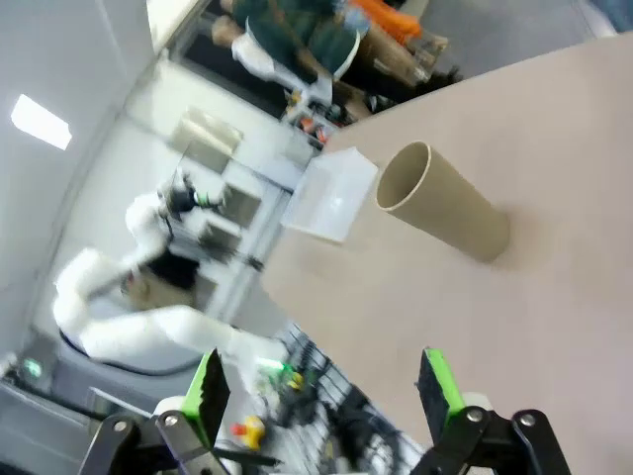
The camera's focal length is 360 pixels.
the cup width, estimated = 7.3cm
greater camera distance (the basket, the cup) = the basket
